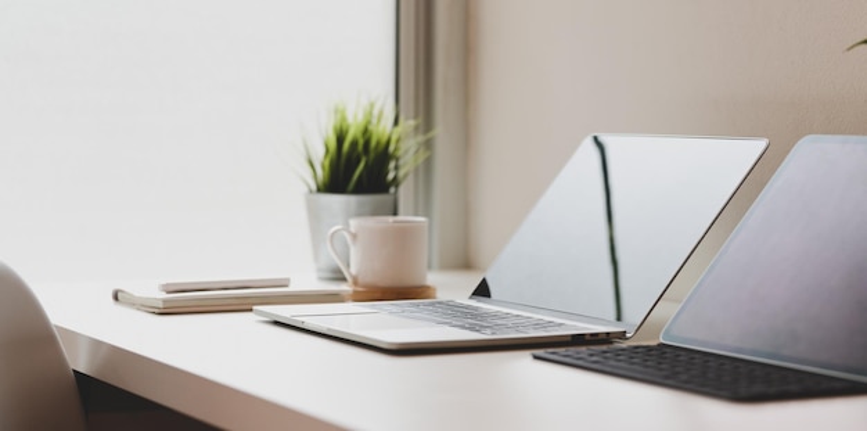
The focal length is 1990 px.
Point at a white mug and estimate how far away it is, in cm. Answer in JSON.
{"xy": [384, 251], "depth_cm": 185.9}
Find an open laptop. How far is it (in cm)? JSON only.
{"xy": [569, 251], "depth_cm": 174.0}
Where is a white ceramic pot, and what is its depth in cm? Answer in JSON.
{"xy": [335, 216], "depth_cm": 202.0}
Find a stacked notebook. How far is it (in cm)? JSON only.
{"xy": [223, 295], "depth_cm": 176.6}
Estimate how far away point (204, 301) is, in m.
1.76
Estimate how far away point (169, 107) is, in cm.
211.3
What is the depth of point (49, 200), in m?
2.05
